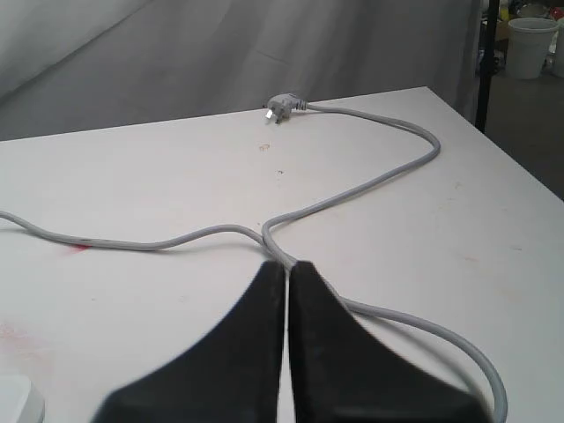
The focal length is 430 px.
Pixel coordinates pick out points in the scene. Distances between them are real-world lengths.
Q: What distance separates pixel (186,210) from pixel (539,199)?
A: 35.5 centimetres
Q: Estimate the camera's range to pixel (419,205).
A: 43.7 centimetres
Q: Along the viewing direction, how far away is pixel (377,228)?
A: 41.1 centimetres
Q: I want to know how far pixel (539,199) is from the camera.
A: 43.1 centimetres
